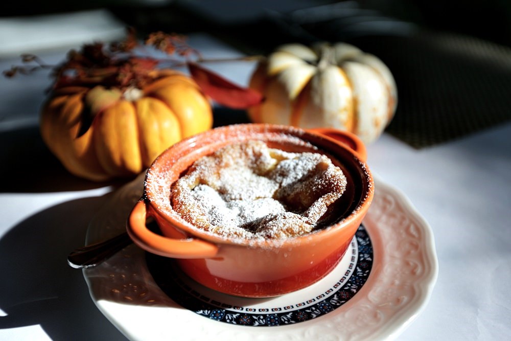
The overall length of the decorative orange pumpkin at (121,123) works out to 9.9 cm.
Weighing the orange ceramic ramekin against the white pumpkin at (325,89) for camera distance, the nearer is the orange ceramic ramekin.
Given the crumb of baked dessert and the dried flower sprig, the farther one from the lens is the dried flower sprig.
